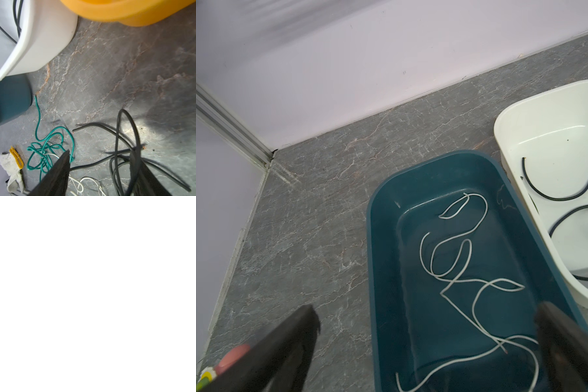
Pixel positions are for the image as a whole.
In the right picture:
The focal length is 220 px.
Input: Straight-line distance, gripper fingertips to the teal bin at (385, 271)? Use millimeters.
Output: ~166 mm.
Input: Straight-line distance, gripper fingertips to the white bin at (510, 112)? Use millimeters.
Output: ~278 mm.
